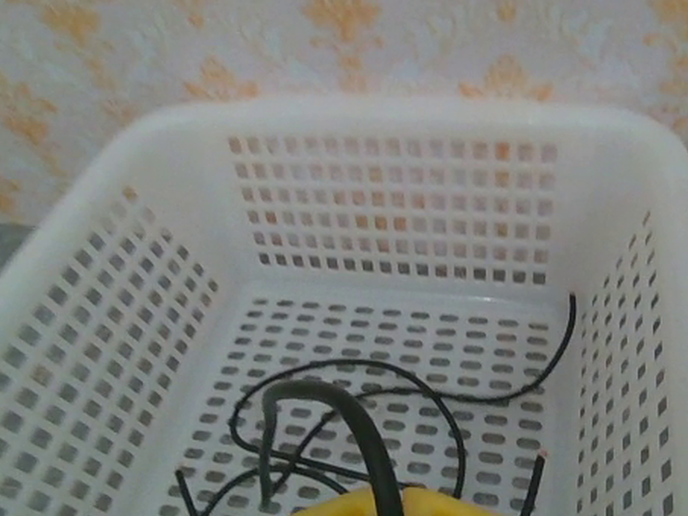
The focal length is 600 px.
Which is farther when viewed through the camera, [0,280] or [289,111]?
[289,111]

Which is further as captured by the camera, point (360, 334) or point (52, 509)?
point (360, 334)

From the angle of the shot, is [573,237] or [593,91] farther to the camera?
[573,237]

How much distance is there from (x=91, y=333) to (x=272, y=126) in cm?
12.7

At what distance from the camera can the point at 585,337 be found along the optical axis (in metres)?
0.266

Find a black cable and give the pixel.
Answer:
(353, 422)

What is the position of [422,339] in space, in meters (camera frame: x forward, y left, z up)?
(0.307, -0.041, -0.043)

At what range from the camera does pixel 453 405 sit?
0.277m

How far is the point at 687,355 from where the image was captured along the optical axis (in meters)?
0.167

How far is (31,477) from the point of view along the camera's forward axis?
0.241 m

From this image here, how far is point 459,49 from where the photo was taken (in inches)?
10.24

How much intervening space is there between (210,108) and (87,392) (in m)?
0.148

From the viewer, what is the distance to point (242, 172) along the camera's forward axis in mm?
320

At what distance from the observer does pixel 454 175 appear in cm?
28.5

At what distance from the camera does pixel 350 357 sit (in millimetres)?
310

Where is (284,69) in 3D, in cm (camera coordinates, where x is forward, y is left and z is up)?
(29.5, 2.8, 9.0)

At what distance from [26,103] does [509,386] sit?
1.028ft

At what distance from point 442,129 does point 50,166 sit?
26.4 cm
